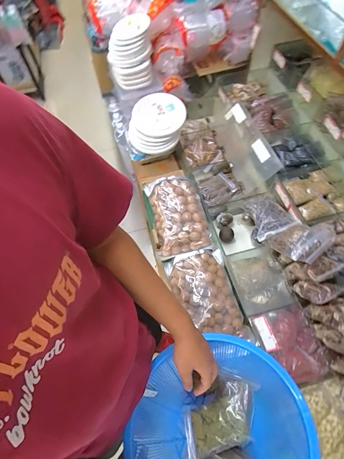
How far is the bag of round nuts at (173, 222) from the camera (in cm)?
99.4
